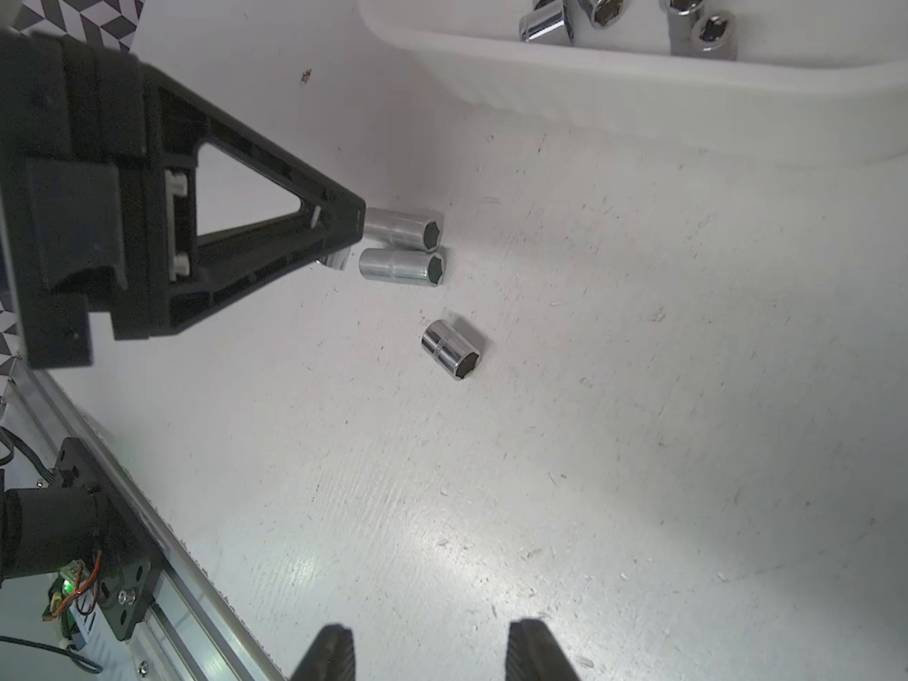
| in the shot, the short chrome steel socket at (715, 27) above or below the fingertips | Above. |
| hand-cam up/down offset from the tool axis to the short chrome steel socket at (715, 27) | Up 11 centimetres. |
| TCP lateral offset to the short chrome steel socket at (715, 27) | Right 11 centimetres. |
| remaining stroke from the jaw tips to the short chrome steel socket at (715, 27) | 14 centimetres. |
